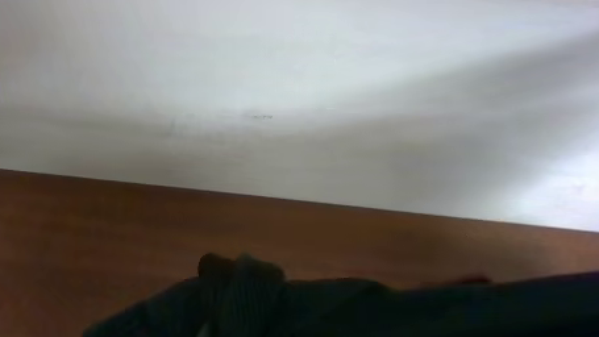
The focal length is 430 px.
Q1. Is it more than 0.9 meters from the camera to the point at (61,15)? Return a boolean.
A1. false

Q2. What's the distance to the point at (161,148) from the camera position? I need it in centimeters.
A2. 58.4 centimeters

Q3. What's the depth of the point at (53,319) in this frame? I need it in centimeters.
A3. 50.0 centimeters

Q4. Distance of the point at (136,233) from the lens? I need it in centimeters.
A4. 59.3 centimeters

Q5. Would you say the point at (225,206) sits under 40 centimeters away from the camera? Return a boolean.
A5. false

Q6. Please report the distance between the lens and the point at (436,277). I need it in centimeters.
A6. 62.4 centimeters

